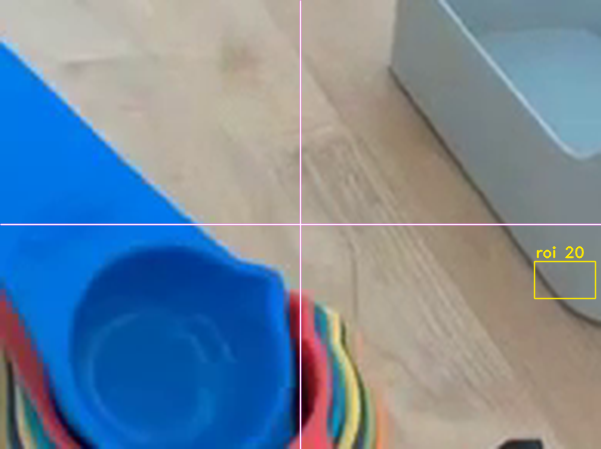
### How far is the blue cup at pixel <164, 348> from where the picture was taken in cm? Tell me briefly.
Maybe 22.7 centimetres.

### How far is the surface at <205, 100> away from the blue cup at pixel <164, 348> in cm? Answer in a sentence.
I get 20.0 centimetres.

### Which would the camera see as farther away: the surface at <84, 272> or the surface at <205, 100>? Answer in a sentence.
The surface at <205, 100>, it's more distant.

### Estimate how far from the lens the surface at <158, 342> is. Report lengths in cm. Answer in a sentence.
It's roughly 22.7 centimetres from the lens.

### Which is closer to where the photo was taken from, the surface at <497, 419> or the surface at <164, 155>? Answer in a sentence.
The nearer one is the surface at <497, 419>.

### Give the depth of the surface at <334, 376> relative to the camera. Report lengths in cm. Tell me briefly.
Maybe 23.4 centimetres.

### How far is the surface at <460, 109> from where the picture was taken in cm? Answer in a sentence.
The camera is 38.4 centimetres from the surface at <460, 109>.

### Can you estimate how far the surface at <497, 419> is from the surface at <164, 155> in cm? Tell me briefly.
Around 15.7 centimetres.

